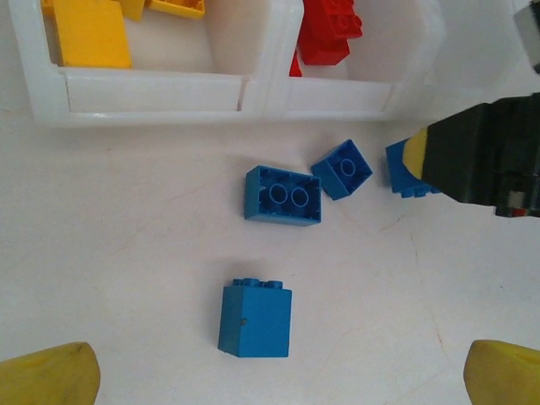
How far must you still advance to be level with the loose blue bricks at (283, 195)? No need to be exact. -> 0.15 metres
